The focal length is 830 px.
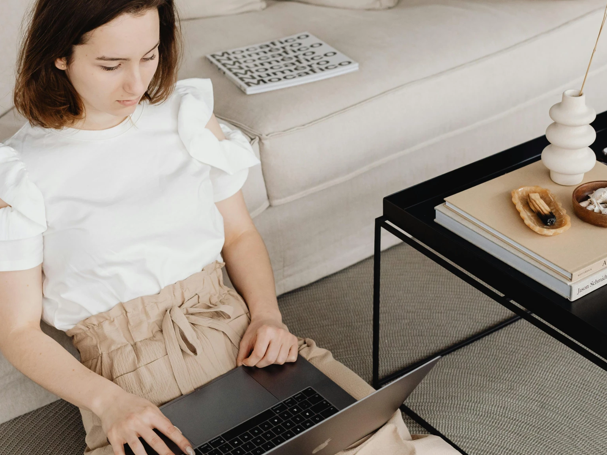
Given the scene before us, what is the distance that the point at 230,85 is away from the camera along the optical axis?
72.0 inches

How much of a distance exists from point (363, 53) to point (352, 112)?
0.21 m

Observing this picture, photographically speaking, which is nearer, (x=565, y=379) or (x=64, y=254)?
(x=64, y=254)

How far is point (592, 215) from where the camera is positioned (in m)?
1.25

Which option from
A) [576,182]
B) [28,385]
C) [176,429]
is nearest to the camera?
[176,429]

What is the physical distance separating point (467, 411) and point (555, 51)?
94 centimetres

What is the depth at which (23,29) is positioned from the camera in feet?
5.53

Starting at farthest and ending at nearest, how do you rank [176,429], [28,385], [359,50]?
1. [359,50]
2. [28,385]
3. [176,429]

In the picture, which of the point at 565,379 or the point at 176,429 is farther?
the point at 565,379

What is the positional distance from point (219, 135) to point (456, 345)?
72cm

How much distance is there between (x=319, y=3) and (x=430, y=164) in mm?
566

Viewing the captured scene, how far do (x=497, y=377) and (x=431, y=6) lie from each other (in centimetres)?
98

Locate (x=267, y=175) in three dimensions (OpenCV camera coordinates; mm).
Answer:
(-74, -106, 1700)

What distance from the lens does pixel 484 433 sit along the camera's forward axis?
5.12ft

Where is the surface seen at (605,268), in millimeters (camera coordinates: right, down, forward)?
(431, 59, 1191)

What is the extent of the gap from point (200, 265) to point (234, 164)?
178 mm

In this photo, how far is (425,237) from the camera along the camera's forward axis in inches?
53.6

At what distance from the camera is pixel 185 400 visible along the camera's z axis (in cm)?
125

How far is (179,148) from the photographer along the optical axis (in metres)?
1.32

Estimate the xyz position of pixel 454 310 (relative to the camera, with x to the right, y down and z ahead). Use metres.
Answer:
(0.34, 0.19, 1.88)

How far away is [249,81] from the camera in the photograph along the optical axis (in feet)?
5.87

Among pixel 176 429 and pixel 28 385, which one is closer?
pixel 176 429

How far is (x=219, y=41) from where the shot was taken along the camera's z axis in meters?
2.03
